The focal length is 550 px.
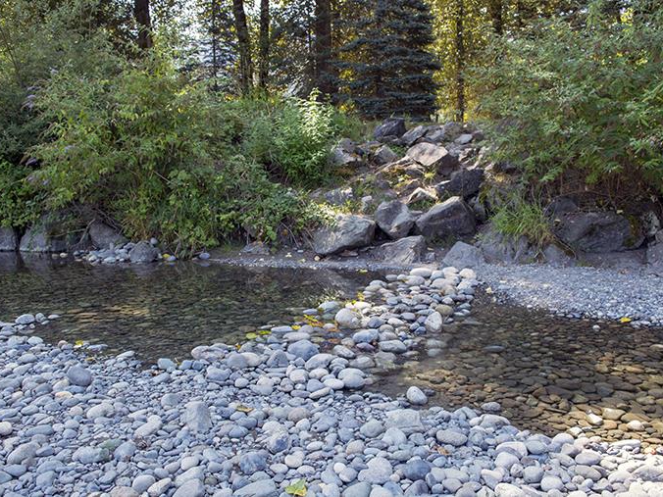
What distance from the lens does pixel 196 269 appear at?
7.78 meters

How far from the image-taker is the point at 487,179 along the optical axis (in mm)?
8121

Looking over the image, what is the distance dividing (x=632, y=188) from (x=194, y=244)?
6101 millimetres

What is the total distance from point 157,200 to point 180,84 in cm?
185

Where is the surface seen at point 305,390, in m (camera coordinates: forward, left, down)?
(3.68, 0.17, 0.95)

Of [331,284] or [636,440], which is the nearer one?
[636,440]

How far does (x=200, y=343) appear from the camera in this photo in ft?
15.3

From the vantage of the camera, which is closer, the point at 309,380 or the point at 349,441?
the point at 349,441

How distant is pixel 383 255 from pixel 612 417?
4.66m

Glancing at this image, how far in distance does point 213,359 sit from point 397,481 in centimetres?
204

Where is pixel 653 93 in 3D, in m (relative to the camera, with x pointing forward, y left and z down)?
(5.54, -3.25, -1.56)

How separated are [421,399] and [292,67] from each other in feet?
41.3

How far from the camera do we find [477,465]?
107 inches

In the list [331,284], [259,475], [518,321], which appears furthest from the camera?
[331,284]

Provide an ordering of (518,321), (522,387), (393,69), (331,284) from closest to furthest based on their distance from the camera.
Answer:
(522,387) → (518,321) → (331,284) → (393,69)

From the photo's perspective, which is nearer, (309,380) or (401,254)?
(309,380)

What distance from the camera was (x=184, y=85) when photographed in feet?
28.4

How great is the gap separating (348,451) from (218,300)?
3.53m

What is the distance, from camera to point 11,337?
4.73 metres

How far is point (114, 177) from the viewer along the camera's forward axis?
8697mm

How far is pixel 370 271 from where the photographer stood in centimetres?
724

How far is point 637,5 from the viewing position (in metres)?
6.34

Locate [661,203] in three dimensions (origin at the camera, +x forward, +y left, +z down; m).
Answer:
(6.83, -4.10, -0.56)
